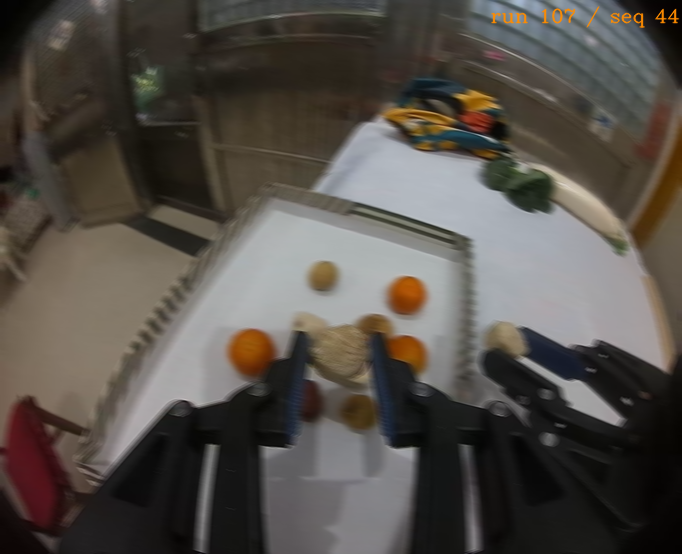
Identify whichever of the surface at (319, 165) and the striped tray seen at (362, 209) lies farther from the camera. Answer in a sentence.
Of the surface at (319, 165) and the striped tray seen at (362, 209), the one farther from the camera is the surface at (319, 165).
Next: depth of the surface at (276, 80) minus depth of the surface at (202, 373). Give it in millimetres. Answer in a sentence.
Behind the surface at (202, 373), at a greater camera distance, sits the surface at (276, 80), by 471 millimeters.
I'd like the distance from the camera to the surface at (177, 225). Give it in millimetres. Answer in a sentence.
The camera is separated from the surface at (177, 225) by 1420 millimeters.
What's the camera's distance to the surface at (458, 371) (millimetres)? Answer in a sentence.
The camera depth at the surface at (458, 371) is 172 millimeters.
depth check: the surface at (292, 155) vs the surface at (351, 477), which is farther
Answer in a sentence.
Out of the surface at (292, 155) and the surface at (351, 477), the one further from the camera is the surface at (292, 155).
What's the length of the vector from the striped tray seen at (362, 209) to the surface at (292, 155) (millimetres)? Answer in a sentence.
As the crow flies, the striped tray seen at (362, 209) to the surface at (292, 155) is 720 millimeters.
